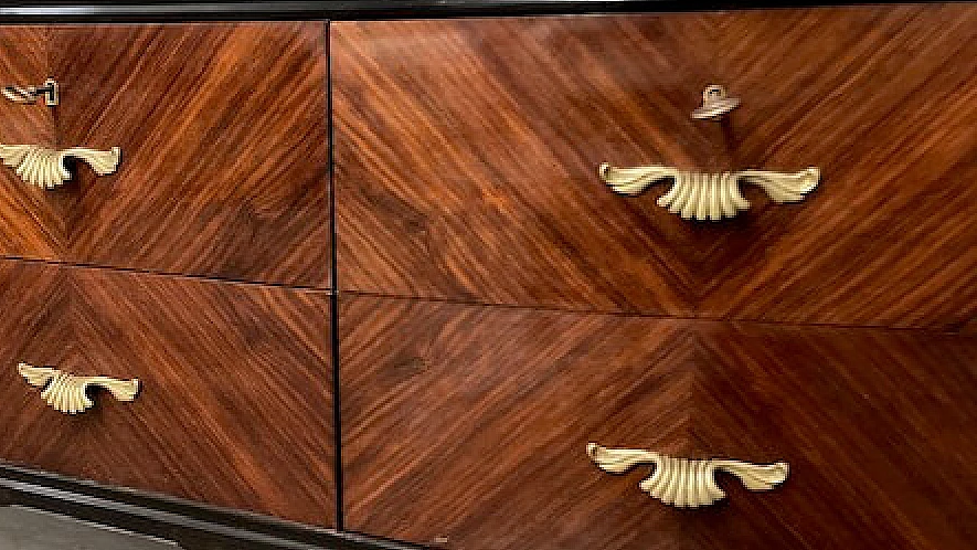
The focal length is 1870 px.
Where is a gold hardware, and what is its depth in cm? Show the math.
Location: (710, 188)
Edge pixels: (599, 177), (815, 188)
Span in the image = sqrt((815 - 599)^2 + (188 - 177)^2) = 216 px
Actual span ≈ 15.9 cm
Depth = focal length * actual span / span in the image = 1870 * 15.9 / 216 = 137.7 cm
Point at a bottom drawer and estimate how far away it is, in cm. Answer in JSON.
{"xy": [113, 328], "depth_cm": 166.7}
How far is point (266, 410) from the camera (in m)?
1.609
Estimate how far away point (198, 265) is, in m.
1.604
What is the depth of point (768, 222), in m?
1.384
